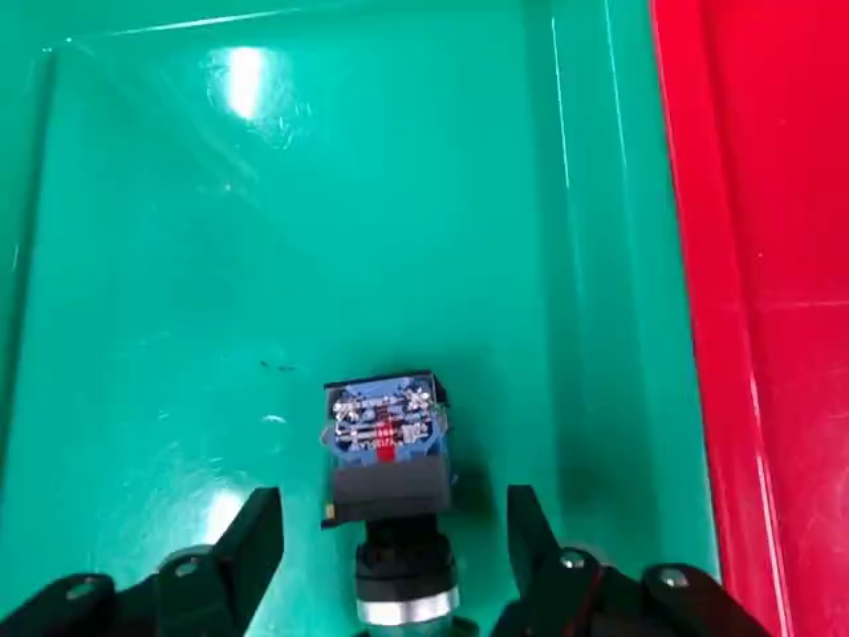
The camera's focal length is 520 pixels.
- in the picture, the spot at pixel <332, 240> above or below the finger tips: above
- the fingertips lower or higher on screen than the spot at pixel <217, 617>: higher
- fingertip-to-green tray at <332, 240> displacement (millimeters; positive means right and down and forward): -26, -80, 44
